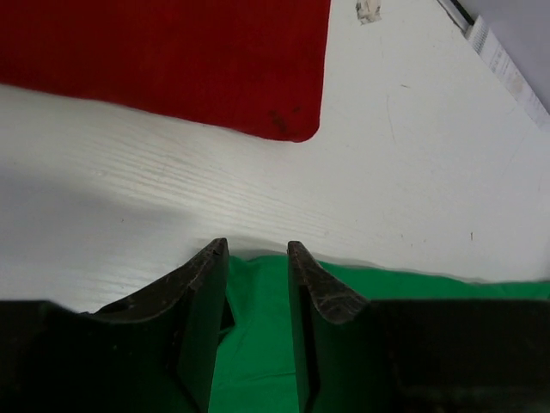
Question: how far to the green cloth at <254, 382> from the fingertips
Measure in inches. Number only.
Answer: 5

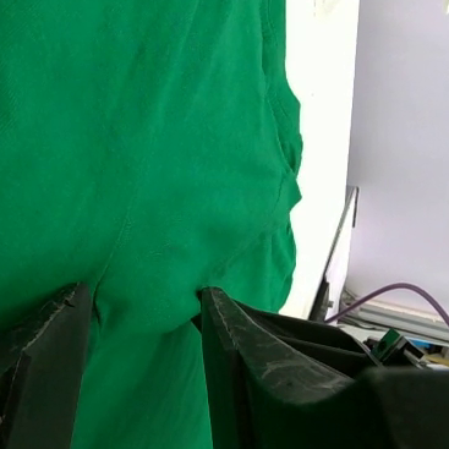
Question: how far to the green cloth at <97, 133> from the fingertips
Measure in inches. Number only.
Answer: 2

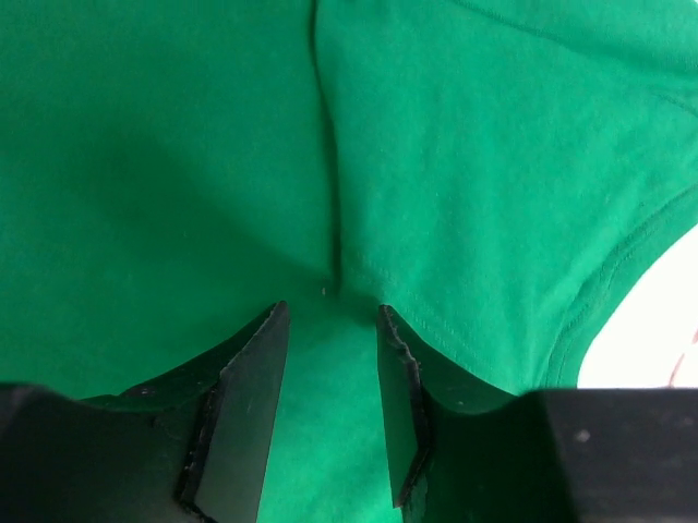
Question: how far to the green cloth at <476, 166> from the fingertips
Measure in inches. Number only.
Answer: 3

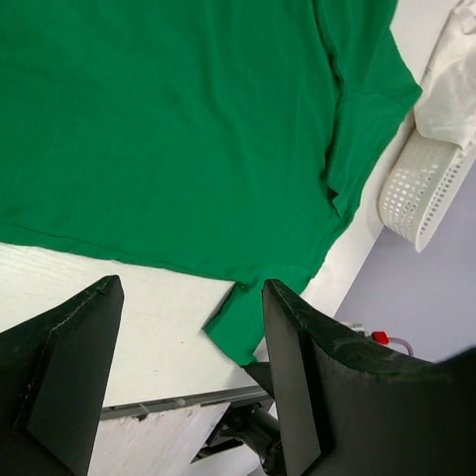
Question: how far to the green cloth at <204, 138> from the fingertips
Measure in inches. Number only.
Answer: 6

